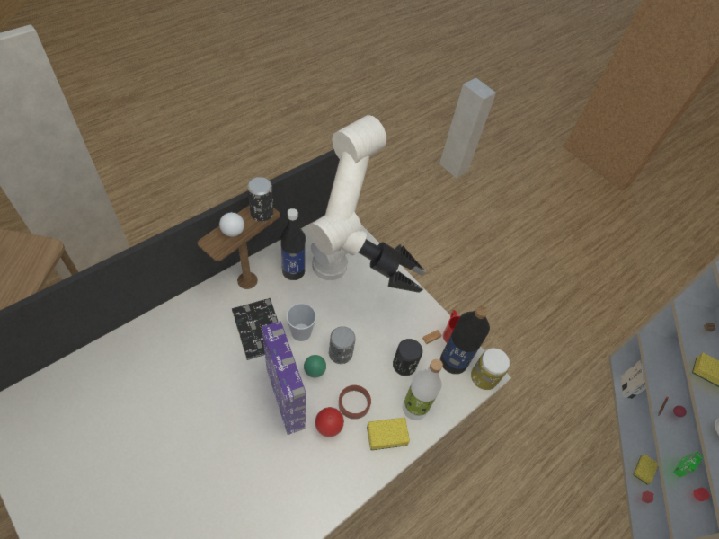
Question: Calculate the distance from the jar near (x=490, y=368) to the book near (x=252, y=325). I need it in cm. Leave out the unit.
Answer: 72

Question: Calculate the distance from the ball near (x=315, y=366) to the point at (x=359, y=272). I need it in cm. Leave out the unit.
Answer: 41

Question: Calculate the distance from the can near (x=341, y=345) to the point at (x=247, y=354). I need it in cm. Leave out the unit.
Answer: 29

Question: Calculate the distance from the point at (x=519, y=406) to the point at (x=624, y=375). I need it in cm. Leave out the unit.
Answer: 50

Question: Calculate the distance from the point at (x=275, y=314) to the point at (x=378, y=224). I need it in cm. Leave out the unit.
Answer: 121

